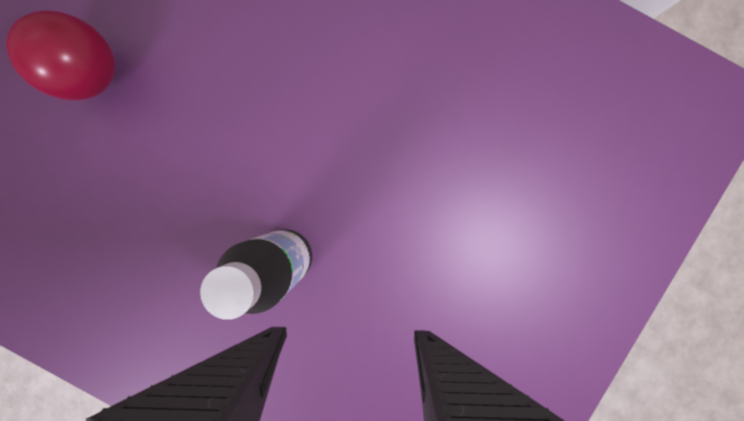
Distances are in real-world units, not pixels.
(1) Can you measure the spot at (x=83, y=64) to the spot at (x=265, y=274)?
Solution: 22.5 cm
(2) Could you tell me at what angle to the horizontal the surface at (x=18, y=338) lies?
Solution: 0°
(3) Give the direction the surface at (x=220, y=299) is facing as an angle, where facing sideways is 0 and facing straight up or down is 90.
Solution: 90°
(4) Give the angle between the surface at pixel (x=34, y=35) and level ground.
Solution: 12°
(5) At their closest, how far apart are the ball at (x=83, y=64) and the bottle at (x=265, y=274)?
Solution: 18.0 cm
